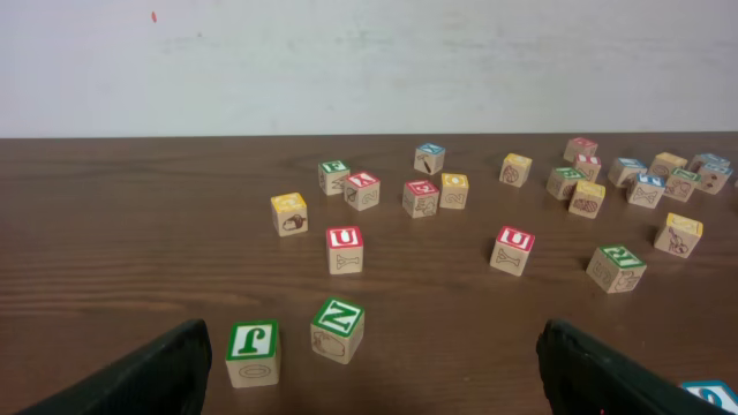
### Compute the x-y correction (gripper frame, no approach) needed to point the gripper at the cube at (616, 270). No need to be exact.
21 cm to the right, 12 cm down.

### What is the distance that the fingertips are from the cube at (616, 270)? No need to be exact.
31 cm.

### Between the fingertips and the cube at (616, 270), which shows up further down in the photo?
The fingertips.

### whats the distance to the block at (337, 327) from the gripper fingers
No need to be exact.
17 cm.

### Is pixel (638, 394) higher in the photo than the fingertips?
No.

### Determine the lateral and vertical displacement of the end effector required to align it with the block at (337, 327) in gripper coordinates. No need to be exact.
2 cm to the left, 11 cm down.

